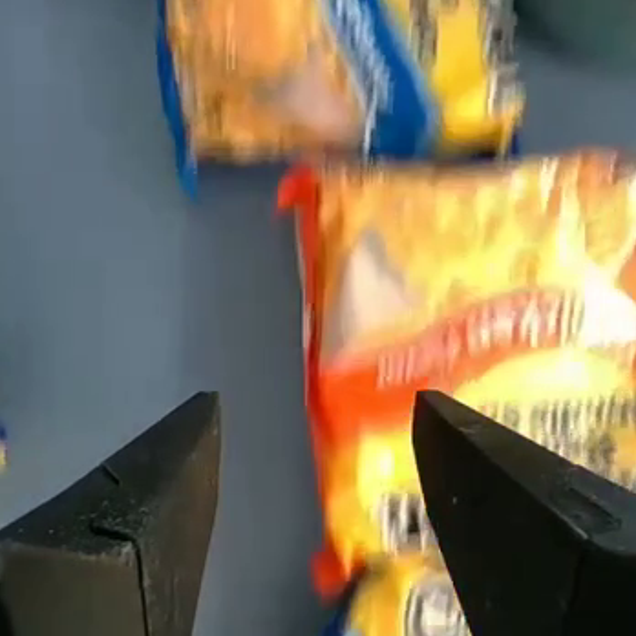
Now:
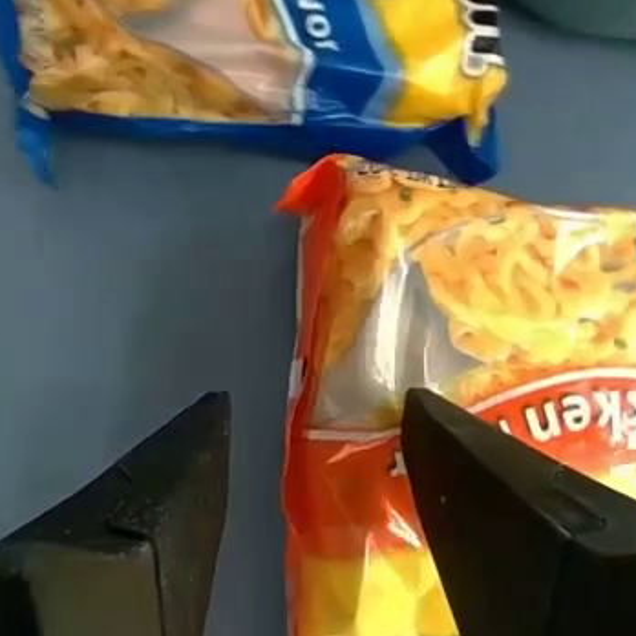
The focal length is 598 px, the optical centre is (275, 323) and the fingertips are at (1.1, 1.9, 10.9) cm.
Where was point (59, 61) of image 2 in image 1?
[207, 116]
